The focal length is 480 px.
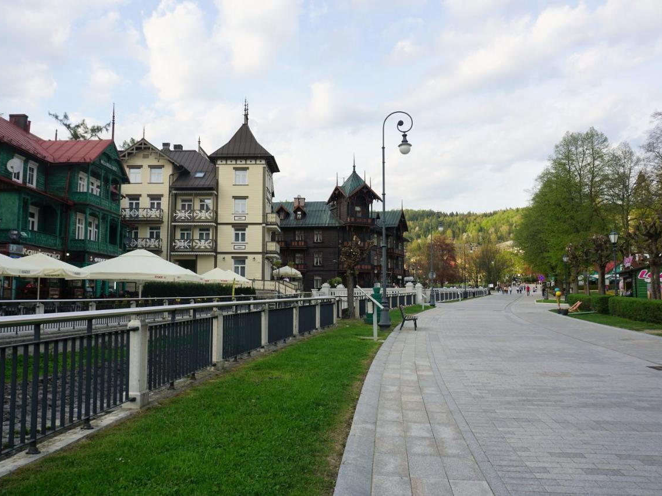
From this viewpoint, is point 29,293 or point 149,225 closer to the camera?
point 29,293

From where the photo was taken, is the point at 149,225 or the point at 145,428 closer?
the point at 145,428

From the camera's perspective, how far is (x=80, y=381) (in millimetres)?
4638

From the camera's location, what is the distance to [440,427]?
5.33m

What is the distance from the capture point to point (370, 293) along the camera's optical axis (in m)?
31.2

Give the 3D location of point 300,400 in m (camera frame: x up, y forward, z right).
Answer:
(-1.87, 5.88, -0.38)

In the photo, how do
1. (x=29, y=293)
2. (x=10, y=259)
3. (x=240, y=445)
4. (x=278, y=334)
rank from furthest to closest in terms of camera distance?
(x=29, y=293), (x=10, y=259), (x=278, y=334), (x=240, y=445)

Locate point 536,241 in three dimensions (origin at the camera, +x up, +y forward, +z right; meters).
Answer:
(0.64, 48.71, 20.75)

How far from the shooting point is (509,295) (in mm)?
76787

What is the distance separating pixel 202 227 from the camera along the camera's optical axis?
4322cm

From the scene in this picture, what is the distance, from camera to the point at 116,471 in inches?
142

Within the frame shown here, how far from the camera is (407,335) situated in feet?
52.4

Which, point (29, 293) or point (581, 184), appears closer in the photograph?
point (29, 293)

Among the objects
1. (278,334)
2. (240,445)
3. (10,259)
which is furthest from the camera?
(10,259)

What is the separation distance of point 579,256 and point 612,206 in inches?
217

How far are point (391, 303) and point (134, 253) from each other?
17.3 meters

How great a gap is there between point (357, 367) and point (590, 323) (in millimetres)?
17396

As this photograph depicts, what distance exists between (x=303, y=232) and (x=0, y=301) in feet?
149

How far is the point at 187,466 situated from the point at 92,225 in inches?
1349

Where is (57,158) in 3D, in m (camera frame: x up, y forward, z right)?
(5.87, 31.41, -17.93)

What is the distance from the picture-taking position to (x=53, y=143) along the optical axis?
33.4 metres

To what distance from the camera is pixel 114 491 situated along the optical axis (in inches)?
128

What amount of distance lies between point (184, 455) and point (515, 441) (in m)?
3.30
